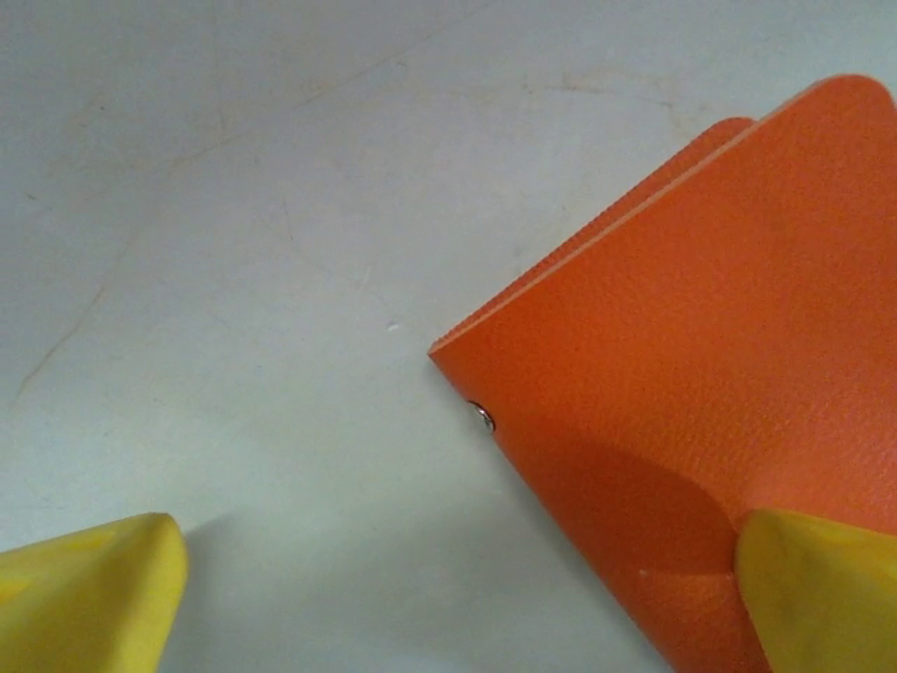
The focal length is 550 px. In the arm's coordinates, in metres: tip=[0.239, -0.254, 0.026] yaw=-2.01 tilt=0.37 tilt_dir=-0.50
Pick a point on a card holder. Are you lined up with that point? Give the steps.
Card holder: pixel (701, 365)
Going straight down, the gripper lands at: (456, 514)
Gap right in the picture ~ 0.039 m
Gap up in the picture ~ 0.029 m
Picture right, in the arm's axes = (cos(yaw), sin(yaw)) = (cos(-2.01), sin(-2.01)) = (-0.425, -0.905)
Picture up, in the arm's axes = (-sin(yaw), cos(yaw)) = (0.905, -0.425)
Move = gap right * picture right + gap up * picture up = 0.039 * (-0.425, -0.905) + 0.029 * (0.905, -0.425) = (0.010, -0.048) m
Target = tip + move = (0.239, -0.254) + (0.010, -0.048) = (0.249, -0.302) m
Length of the move = sqrt(0.010**2 + (-0.048)**2) = 0.049 m
Lined up (within 0.02 m)? 0.049 >= 0.02, so no
